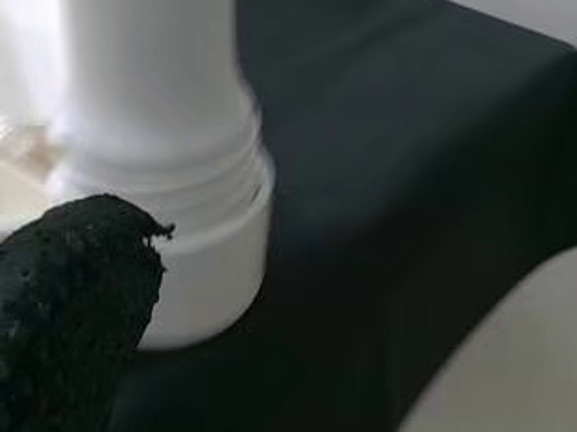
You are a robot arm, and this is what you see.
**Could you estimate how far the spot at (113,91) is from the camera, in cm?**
It's about 18.2 cm away.

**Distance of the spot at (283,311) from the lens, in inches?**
About 9.4 in.

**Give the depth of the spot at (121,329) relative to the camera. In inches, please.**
It's 3.6 in away.

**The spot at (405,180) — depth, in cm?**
29.7 cm.

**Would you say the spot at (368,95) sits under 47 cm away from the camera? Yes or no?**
Yes.

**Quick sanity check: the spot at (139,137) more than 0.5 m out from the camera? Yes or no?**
No.

